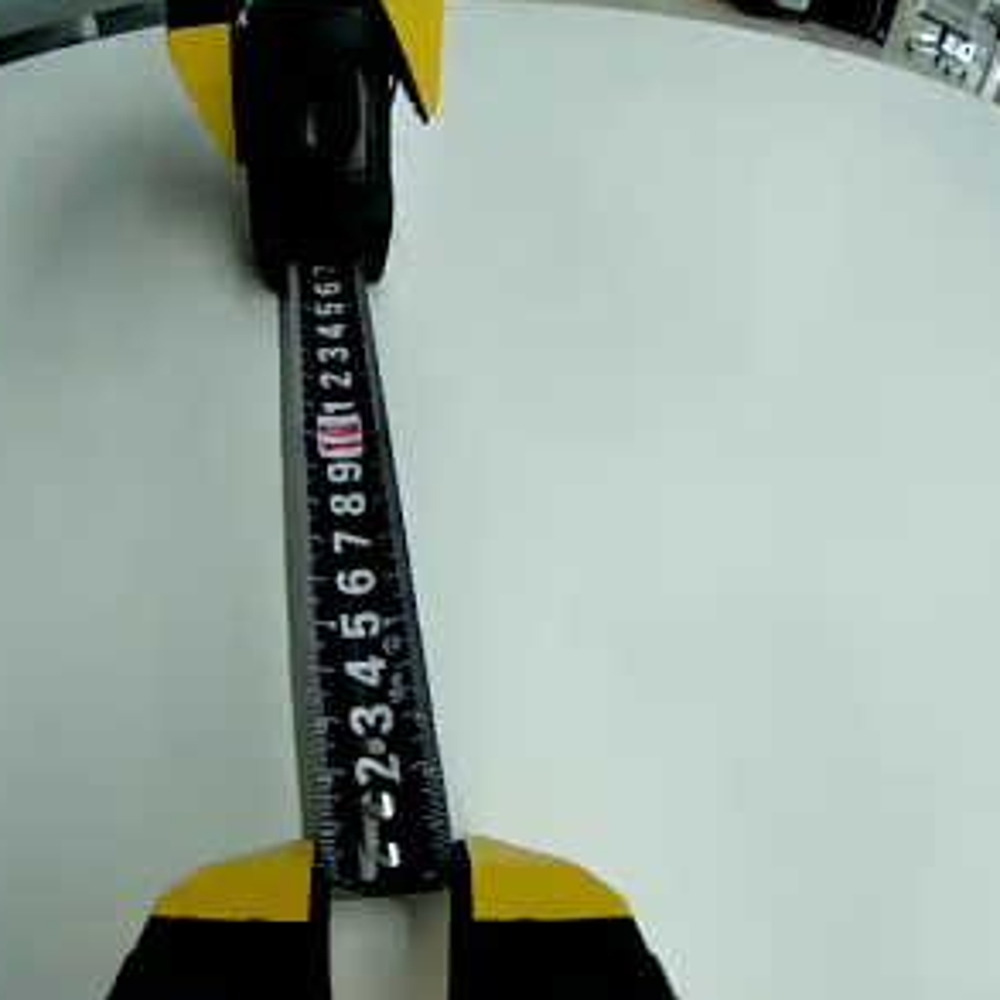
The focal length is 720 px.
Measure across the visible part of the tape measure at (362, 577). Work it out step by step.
Actual size ≈ 2.4 cm
Endpoints: (295, 588), (410, 570)
Apparent size = √((410 − 295)² + (588 − 570)²) = 116 px
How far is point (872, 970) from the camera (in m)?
0.11
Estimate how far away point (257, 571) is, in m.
0.16
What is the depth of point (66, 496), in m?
0.17
